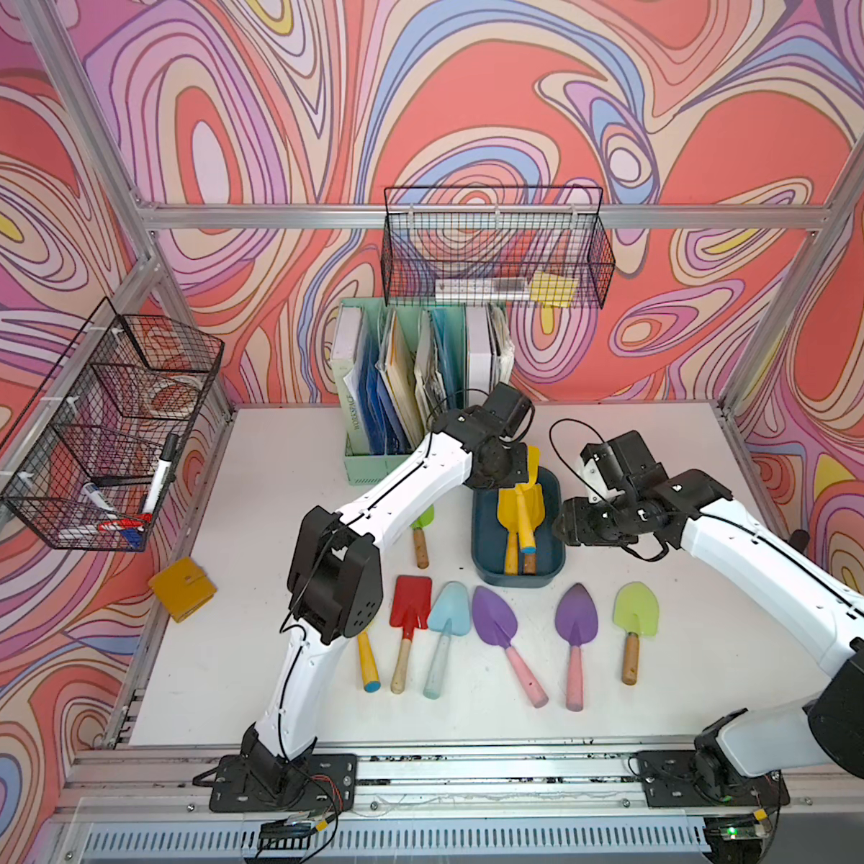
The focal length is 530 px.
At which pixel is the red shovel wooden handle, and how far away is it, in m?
(410, 599), 0.920 m
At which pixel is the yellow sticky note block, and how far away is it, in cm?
(185, 588), 94.1 cm
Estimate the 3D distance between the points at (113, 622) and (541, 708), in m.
0.704
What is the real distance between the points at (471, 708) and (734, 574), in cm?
47.4
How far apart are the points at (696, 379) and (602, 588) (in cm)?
58.8
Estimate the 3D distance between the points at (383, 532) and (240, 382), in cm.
81.7
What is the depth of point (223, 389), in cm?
121.5
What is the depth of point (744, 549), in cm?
51.6
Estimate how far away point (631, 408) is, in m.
1.244
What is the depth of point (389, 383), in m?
0.965
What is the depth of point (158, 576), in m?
0.942
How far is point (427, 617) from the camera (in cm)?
89.8
